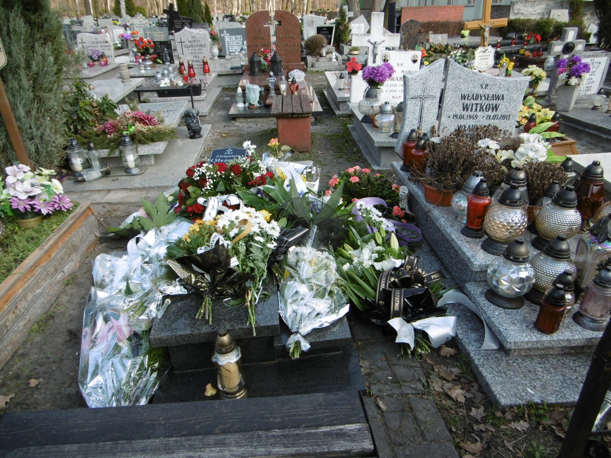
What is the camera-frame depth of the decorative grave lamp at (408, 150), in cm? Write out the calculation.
Opposite edges: (413, 129), (403, 171)
Physical size parallel to the image plane: about 32.0 cm
Apparent size = sqrt((413 - 403)^2 + (171 - 129)^2) = 43 px
Focal length: about 420 px
Depth = focal length * physical size / apparent size = 420 * 32.0 / 43 = 312.6 cm
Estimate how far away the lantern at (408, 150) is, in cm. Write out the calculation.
Opposite edges: (413, 129), (403, 171)
Physical size parallel to the image plane: about 32.1 cm
Apparent size = sqrt((413 - 403)^2 + (171 - 129)^2) = 43 px
Depth = focal length * physical size / apparent size = 420 * 32.1 / 43 = 313.5 cm
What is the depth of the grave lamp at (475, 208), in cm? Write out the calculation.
Opposite edges: (483, 177), (470, 237)
Physical size parallel to the image plane: about 33.1 cm
Apparent size = sqrt((483 - 470)^2 + (237 - 177)^2) = 61 px
Depth = focal length * physical size / apparent size = 420 * 33.1 / 61 = 227.9 cm
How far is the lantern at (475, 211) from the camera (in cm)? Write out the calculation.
Opposite edges: (483, 177), (470, 237)
Physical size parallel to the image plane: about 33.1 cm
Apparent size = sqrt((483 - 470)^2 + (237 - 177)^2) = 61 px
Depth = focal length * physical size / apparent size = 420 * 33.1 / 61 = 227.9 cm
